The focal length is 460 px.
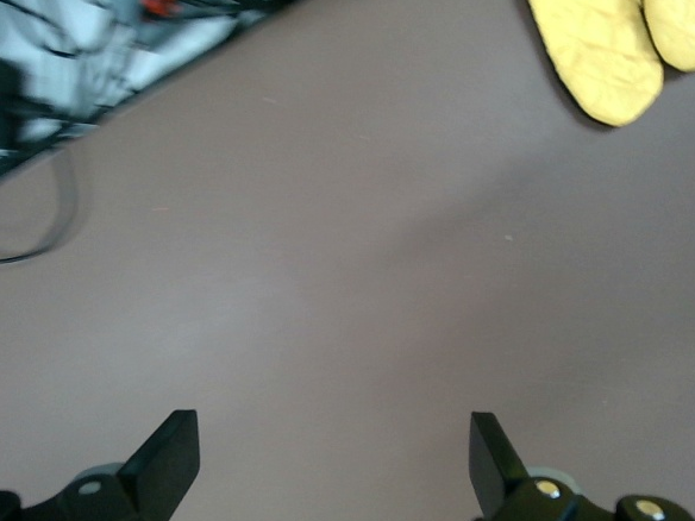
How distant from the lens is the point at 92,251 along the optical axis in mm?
472

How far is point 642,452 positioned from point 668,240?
0.758ft

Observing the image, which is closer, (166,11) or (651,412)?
(166,11)

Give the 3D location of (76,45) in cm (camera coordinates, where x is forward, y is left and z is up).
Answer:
(45.3, 26.1, 20.8)

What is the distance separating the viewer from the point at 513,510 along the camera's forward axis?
9.6 centimetres

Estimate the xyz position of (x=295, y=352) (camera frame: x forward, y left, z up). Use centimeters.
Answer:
(47.7, 5.3, -9.5)

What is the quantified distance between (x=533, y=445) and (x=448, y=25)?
44.7 centimetres

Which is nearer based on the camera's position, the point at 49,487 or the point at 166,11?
the point at 166,11

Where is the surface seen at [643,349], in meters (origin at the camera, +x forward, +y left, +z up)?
(0.478, -0.317, -0.095)

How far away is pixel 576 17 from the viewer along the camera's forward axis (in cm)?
44.8

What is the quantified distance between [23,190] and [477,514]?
57.8cm

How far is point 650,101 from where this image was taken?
0.465 metres

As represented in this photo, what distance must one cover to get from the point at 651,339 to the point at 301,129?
1.411ft

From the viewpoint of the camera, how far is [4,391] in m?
0.479

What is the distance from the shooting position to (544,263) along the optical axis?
0.474 metres

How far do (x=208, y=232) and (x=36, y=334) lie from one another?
0.205 meters

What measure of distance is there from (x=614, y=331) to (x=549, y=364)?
79mm

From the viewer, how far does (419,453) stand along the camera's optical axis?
18.96 inches

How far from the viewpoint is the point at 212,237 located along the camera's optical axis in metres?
0.472

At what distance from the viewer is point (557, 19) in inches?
17.64
